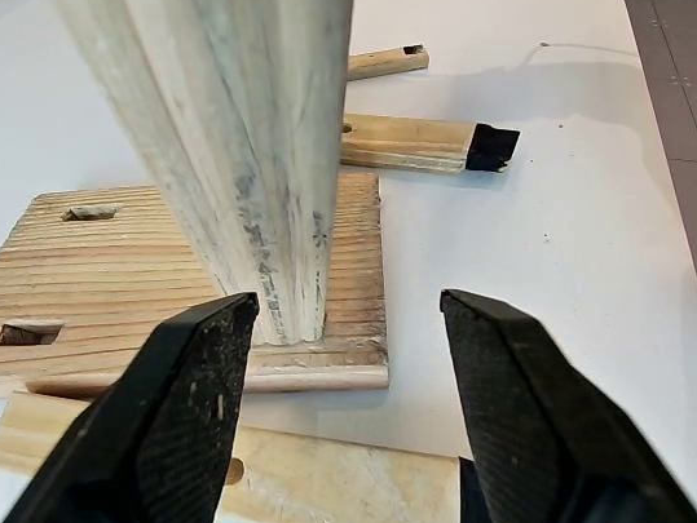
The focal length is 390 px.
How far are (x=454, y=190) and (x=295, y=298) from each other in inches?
6.97

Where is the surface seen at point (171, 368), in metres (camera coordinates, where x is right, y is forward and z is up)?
(-0.028, 0.061, -0.017)

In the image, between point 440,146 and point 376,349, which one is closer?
point 376,349

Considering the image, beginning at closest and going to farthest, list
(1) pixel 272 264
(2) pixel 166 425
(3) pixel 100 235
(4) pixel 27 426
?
(2) pixel 166 425
(1) pixel 272 264
(4) pixel 27 426
(3) pixel 100 235

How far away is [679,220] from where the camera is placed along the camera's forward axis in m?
0.259

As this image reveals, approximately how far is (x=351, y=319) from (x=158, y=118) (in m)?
0.125

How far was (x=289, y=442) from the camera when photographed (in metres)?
0.155

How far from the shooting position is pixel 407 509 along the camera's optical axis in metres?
0.137

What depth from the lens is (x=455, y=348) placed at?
94 mm

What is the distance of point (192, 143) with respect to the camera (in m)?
0.080

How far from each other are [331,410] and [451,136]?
19.1 centimetres

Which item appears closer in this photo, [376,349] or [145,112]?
[145,112]

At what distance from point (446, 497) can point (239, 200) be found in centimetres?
12.3

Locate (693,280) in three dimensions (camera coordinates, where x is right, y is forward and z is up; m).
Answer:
(0.203, 0.236, -0.012)

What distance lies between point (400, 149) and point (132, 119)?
21.6 centimetres

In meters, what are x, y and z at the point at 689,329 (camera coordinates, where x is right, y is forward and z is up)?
(0.187, 0.218, -0.038)

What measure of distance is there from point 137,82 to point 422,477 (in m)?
0.147

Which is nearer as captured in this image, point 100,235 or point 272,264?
point 272,264

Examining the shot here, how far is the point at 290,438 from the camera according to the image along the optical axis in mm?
155

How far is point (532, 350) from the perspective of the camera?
0.219ft

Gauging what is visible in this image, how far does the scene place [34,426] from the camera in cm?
16.2

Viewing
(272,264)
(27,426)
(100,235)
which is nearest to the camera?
(272,264)

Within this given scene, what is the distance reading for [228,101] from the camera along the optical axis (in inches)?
2.87
